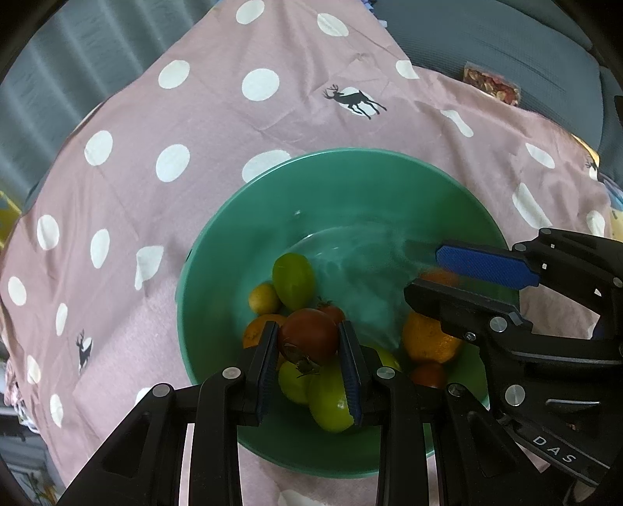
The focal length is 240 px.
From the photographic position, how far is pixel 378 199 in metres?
0.19

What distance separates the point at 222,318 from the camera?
16.8cm

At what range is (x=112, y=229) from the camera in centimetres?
30.3

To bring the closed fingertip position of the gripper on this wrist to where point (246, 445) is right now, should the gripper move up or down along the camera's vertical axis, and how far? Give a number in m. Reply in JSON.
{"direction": "down", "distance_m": 0.054}

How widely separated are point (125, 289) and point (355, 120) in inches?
15.98

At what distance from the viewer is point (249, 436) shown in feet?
0.32

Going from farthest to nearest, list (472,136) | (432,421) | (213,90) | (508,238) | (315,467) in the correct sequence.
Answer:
(213,90)
(472,136)
(508,238)
(315,467)
(432,421)

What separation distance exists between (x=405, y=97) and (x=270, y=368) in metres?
0.46

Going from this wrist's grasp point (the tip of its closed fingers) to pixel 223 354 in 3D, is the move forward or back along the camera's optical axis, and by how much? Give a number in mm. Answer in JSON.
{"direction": "forward", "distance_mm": 22}

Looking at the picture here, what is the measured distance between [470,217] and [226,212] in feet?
0.55

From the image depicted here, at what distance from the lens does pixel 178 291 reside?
14.0 cm

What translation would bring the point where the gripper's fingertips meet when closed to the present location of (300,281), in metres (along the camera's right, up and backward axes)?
(-0.007, 0.023, -0.050)

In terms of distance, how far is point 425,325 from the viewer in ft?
0.44

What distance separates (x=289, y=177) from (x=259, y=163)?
152mm

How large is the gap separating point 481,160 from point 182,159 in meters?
0.46

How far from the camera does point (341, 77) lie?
317mm

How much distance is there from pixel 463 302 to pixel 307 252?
0.483ft

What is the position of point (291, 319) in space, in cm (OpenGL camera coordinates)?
(-0.9, -2.5, -11.2)

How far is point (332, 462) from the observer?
8.7cm

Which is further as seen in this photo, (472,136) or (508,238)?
(472,136)

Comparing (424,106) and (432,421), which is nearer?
(432,421)

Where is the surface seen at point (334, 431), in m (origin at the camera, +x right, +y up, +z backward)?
(0.013, -0.089, -0.106)

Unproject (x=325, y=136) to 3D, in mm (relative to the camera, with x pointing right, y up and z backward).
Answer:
(22, 182, -301)

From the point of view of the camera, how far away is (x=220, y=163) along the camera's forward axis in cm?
31.5

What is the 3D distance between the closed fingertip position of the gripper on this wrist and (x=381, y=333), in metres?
0.07

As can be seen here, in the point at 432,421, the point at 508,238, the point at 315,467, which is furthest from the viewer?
the point at 508,238
